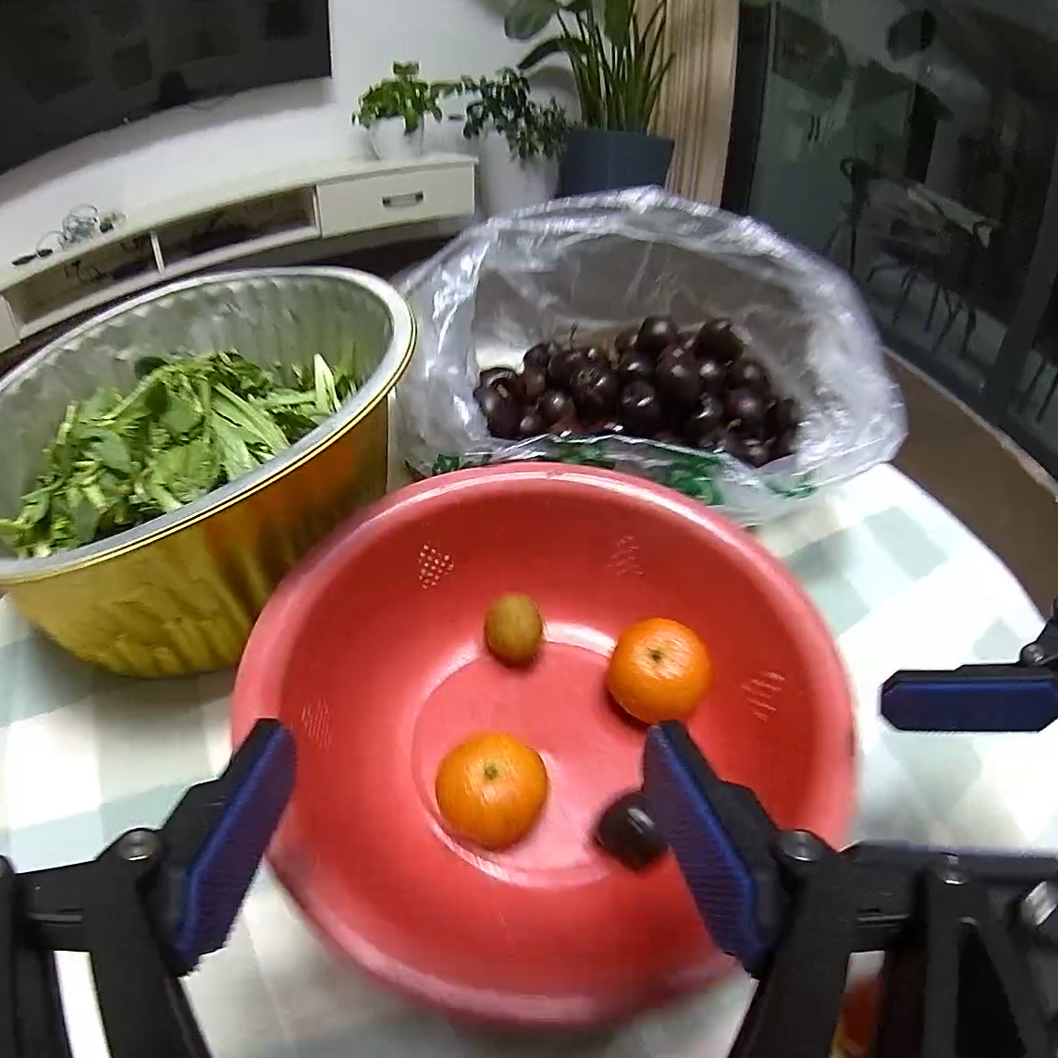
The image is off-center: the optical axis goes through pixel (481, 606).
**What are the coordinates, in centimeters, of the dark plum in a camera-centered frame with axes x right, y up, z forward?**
(5.3, -8.0, 16.7)

